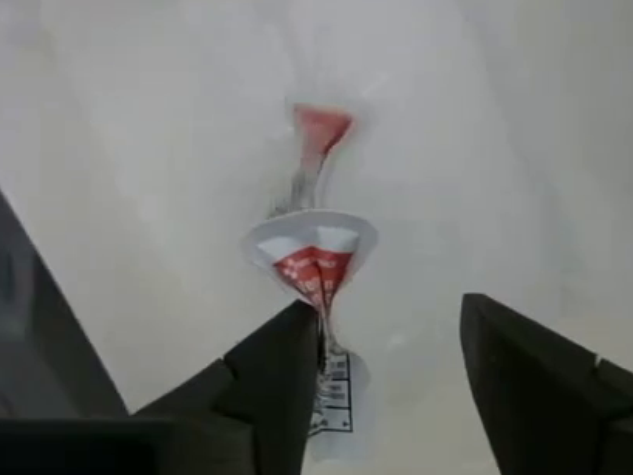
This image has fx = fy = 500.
[request] What's the 3D distance the spot at (567,157) to the spot at (133,47)? A rough figure will do.
[reply] 138 millimeters
[request] What's the 3D distance the spot at (71,285) to the spot at (212,392)? A rough figure will do.
[reply] 122 millimeters
[request] What's the 3D distance the spot at (54,127) to the spot at (14,319)? A rough figure will do.
[reply] 65 millimeters
